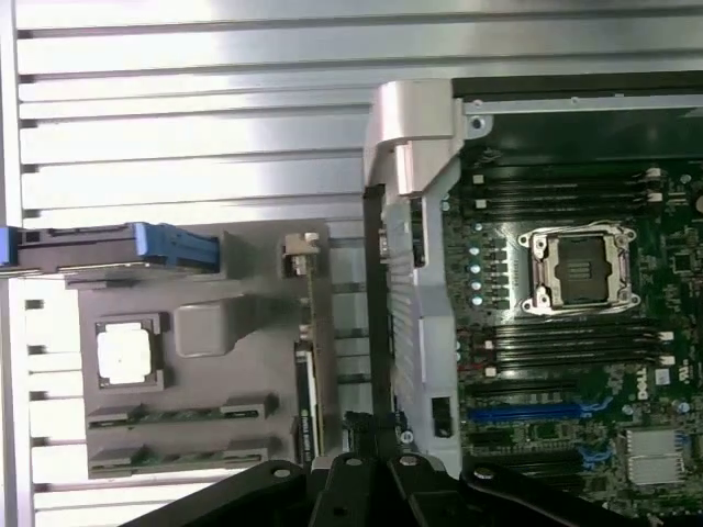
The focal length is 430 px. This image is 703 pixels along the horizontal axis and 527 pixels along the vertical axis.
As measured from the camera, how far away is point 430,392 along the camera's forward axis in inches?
8.37

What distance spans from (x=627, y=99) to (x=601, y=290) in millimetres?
193

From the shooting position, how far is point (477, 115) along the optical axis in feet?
0.717

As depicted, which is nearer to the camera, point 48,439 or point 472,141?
point 472,141

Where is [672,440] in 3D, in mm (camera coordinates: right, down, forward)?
(272, 145, 361)

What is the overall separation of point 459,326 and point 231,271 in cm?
19.7

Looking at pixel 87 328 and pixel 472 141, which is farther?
pixel 87 328

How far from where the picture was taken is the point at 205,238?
1.029 ft

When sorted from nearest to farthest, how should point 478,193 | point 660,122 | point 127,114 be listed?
point 660,122
point 478,193
point 127,114

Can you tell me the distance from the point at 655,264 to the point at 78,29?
1.797ft

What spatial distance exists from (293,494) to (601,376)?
352 mm

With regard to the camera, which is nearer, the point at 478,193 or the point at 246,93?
the point at 478,193

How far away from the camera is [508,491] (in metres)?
0.093

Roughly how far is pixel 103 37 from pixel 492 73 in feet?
1.147

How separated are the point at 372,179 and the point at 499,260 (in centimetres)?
13.5

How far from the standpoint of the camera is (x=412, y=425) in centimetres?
25.1

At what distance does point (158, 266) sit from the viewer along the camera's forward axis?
24.7 cm

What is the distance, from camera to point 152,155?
37.9 cm

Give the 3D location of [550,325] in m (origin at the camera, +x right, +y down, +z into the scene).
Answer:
(0.169, 0.048, 0.364)

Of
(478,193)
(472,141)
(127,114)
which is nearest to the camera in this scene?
(472,141)

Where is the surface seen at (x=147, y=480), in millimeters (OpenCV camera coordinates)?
(-177, 184, 372)

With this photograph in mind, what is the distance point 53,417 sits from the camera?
1.219ft

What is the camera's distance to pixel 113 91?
1.248 feet
